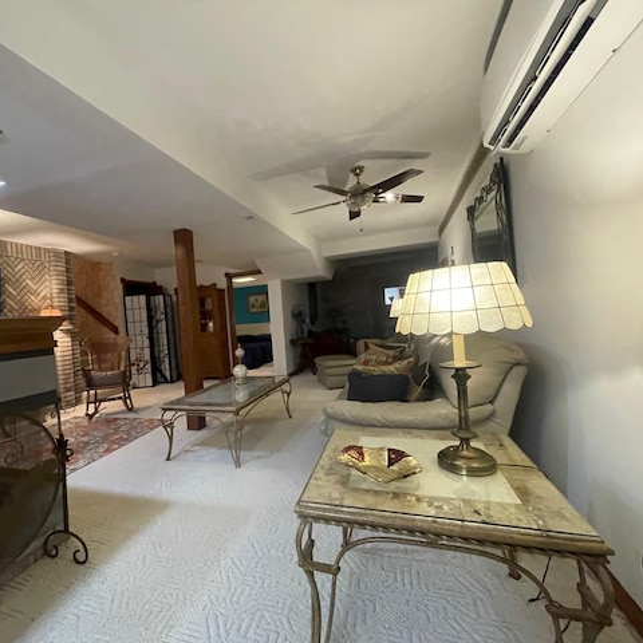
- What's the depth to the throw pillow at pixel (x=378, y=387), in meters?
= 2.73
- What's the depth to the table lamp at pixel (x=464, y=318), in meters?
= 1.48
- What's the depth to the white sofa at pixel (x=445, y=402), in meters?
= 2.32
- What's the depth to the patterned throw pillow at pixel (x=389, y=367), in meters?
= 3.09
- What's the depth to the spot at pixel (x=24, y=480), in meters?
= 1.87
- What's the depth to the spot at pixel (x=482, y=415), in meters?
= 2.14
- how far apart the white sofa at pixel (x=445, y=402) and the table lamp at pixel (x=464, y=318)
[meters]
= 1.01
- Depth of the spot at pixel (x=6, y=430) from the viewer, in meters?
= 1.81
